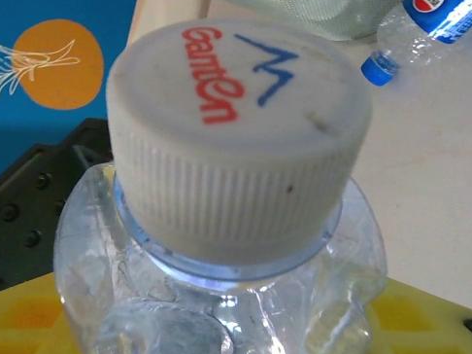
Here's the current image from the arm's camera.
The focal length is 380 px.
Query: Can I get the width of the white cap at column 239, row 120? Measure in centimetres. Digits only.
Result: 4.4
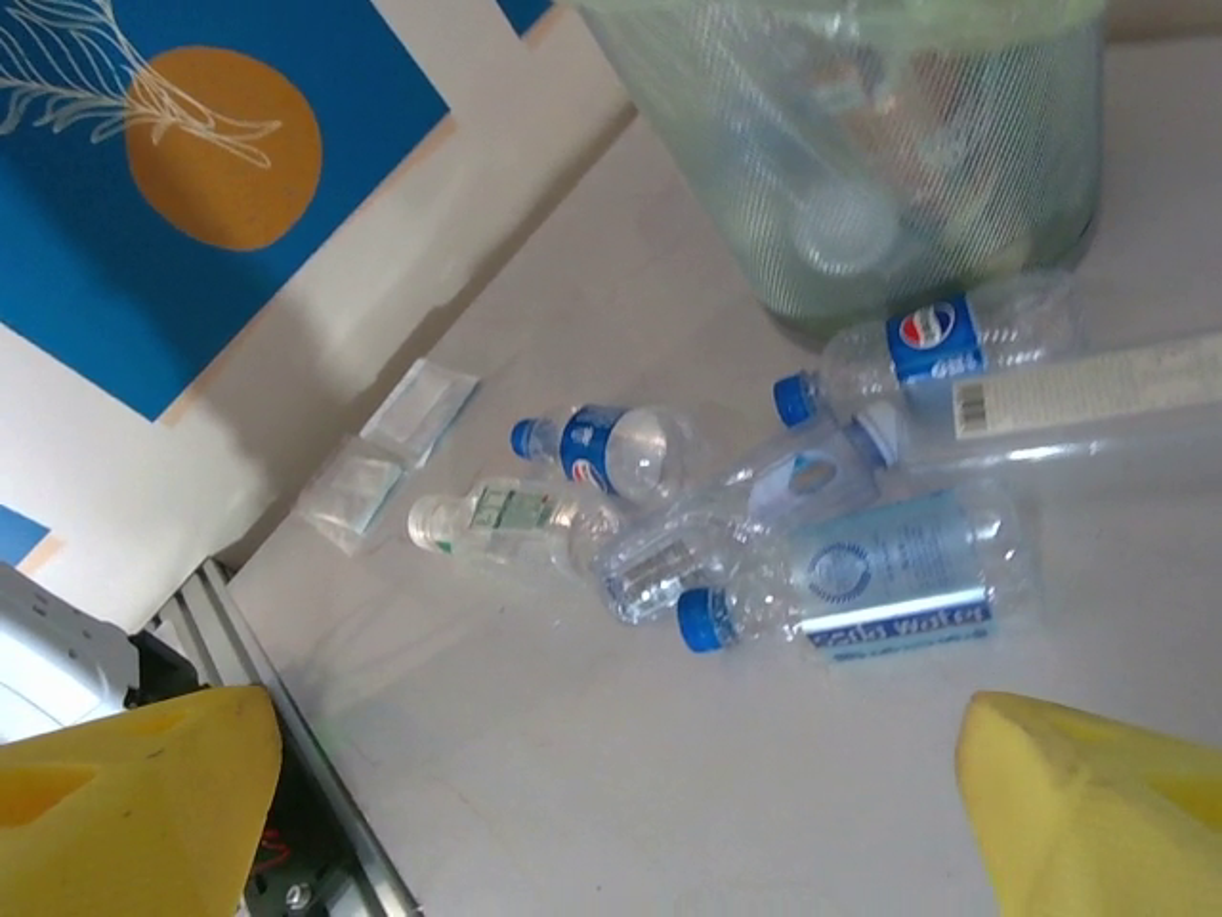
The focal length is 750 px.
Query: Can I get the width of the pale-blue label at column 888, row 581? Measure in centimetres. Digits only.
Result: 7.1
